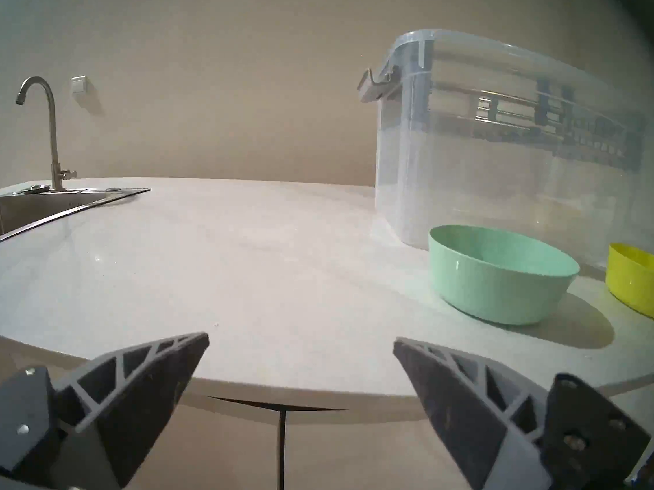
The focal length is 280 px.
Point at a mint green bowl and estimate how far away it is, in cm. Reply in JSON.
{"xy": [499, 276], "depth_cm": 16.6}
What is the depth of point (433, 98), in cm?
26.8
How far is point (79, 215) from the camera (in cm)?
43.2
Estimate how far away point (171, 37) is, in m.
0.958
